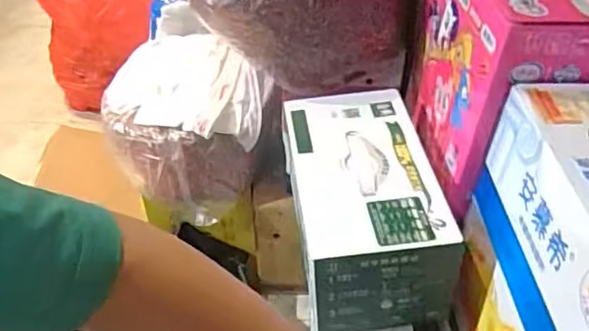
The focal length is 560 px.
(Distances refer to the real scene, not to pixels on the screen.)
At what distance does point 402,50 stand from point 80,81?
1.095 metres

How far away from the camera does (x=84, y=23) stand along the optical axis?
1492mm

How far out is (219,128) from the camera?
94.6 cm

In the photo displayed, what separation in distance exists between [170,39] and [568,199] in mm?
881

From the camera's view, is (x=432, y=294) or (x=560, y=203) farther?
(x=432, y=294)

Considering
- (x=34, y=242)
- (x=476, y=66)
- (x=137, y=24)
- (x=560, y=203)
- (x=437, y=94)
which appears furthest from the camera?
(x=137, y=24)

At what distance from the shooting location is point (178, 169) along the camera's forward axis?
98.4 centimetres

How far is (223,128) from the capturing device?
0.946 m

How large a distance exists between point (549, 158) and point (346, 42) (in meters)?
0.333

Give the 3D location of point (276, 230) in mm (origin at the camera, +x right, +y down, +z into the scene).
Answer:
(-35, 120, 1046)

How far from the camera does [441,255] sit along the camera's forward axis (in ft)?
1.925

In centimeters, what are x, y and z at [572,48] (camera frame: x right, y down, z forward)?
(26.8, -11.4, 54.6)

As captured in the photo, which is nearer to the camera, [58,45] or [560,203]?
[560,203]

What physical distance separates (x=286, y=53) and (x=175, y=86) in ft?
1.205

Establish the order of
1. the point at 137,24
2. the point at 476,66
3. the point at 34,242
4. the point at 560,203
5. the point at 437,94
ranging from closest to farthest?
the point at 34,242, the point at 560,203, the point at 476,66, the point at 437,94, the point at 137,24

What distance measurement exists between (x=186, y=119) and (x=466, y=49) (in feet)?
1.643

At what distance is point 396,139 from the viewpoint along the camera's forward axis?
0.701 meters

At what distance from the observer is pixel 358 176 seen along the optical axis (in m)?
0.660

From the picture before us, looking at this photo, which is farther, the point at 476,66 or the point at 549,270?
the point at 476,66

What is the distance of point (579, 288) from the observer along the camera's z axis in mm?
441

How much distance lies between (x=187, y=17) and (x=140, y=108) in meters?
0.251

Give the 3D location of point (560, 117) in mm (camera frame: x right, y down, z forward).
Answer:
(246, -46, 526)

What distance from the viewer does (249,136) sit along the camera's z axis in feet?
3.149
